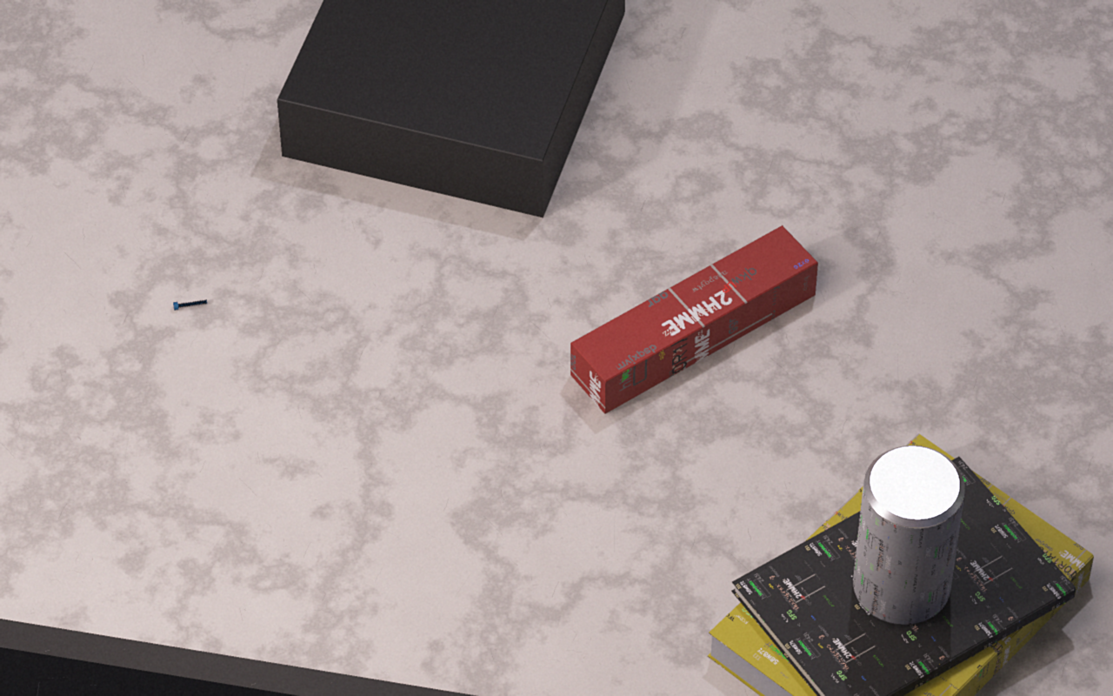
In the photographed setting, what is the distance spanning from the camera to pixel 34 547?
103.84 inches

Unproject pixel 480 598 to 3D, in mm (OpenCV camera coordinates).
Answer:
(-53, 173, 2611)

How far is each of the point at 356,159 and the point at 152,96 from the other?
0.178 meters

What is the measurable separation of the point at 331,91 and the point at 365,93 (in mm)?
25

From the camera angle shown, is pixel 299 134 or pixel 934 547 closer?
pixel 934 547

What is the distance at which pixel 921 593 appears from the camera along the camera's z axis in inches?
99.04

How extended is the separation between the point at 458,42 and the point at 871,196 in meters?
0.330

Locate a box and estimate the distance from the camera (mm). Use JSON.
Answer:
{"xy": [693, 319], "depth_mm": 2710}

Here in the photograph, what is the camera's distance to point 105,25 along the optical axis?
9.641 ft

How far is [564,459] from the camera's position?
8.804ft

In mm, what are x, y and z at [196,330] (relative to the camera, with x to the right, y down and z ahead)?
(-262, -13, 2755)

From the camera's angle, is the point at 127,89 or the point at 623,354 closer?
the point at 623,354

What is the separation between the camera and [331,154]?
9.303 ft

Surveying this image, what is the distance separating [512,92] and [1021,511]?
50.3 cm

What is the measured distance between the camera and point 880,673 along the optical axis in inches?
99.38

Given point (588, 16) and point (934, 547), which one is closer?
point (934, 547)

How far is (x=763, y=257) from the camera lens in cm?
274.6

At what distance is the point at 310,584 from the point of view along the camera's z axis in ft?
8.591
